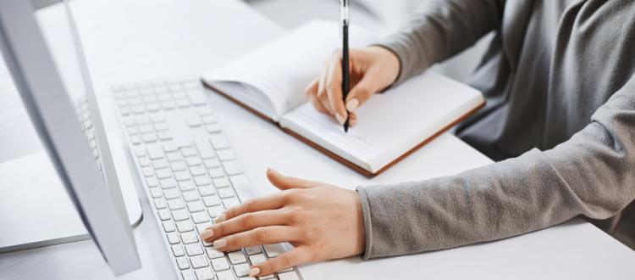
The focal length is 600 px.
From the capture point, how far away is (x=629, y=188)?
74 cm

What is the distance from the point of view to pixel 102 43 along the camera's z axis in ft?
3.80

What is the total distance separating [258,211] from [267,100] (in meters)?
0.26

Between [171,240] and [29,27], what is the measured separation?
1.17 ft

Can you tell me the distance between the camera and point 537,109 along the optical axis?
3.44 ft

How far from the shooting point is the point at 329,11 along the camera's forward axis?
7.65ft

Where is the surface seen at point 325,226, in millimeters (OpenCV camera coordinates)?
(9, 99, 688)

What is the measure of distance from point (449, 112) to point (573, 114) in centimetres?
21

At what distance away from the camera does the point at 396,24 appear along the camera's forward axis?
6.61 feet

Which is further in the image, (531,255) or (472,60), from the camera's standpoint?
(472,60)

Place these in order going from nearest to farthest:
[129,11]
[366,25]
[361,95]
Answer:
1. [361,95]
2. [129,11]
3. [366,25]

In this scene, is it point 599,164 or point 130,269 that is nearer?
point 130,269

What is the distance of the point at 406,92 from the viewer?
95 cm

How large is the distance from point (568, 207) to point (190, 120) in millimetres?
541

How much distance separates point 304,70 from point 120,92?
0.30m

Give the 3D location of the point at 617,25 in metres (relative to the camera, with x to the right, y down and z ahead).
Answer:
(0.42, -0.16, 0.84)

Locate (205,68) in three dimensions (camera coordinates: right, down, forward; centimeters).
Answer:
(-20, -13, 108)

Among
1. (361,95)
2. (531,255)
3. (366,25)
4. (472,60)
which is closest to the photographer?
(531,255)

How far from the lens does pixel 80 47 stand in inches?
30.9

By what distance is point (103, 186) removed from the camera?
18.6 inches

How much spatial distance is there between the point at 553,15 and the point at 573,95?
5.2 inches

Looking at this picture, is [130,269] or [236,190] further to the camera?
[236,190]

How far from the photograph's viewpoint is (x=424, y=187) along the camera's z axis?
0.72 metres
